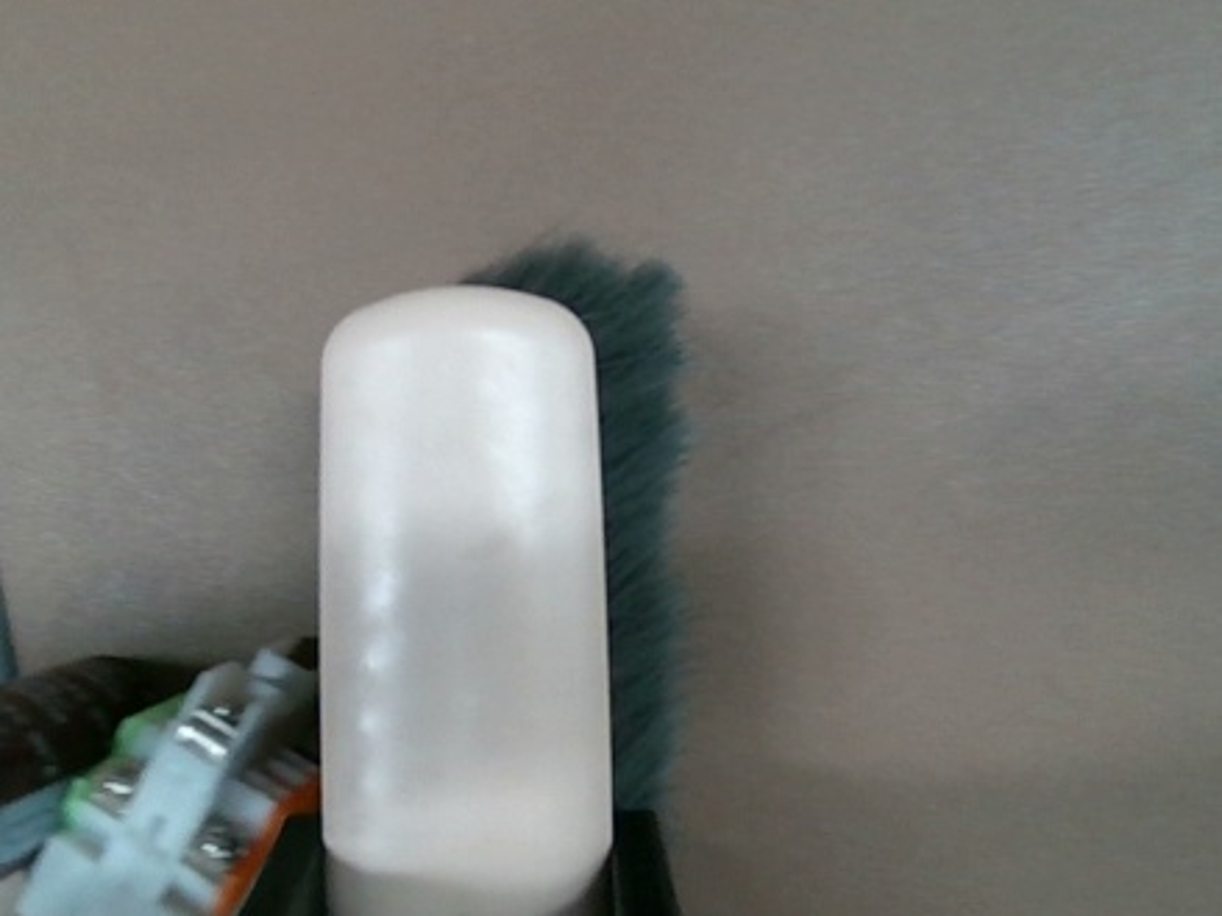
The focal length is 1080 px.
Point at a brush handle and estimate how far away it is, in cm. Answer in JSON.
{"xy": [469, 803], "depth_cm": 13.6}
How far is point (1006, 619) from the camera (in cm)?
16.8
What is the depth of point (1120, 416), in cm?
16.4
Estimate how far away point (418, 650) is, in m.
0.138
